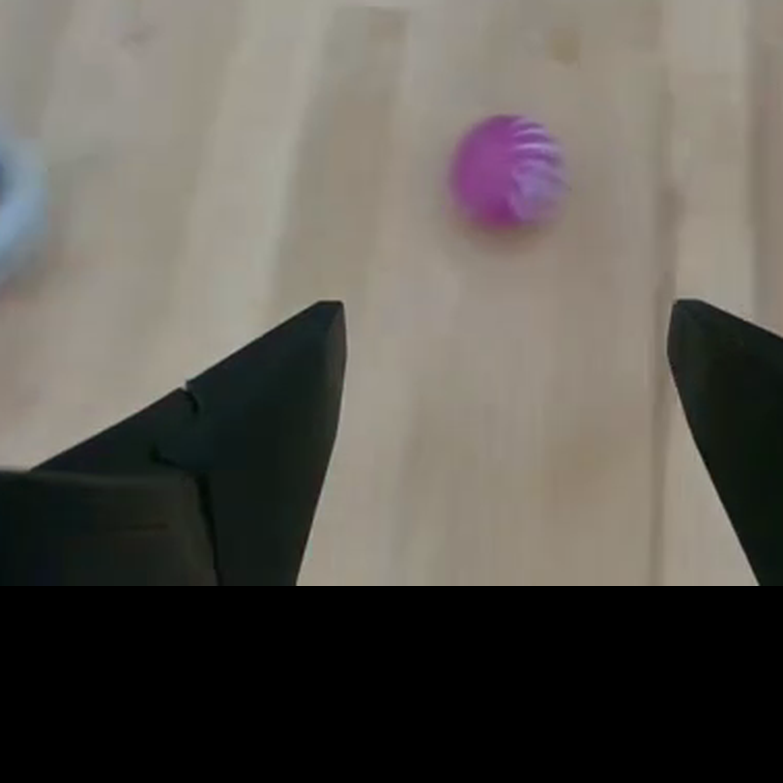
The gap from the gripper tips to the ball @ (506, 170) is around 0.207 m.
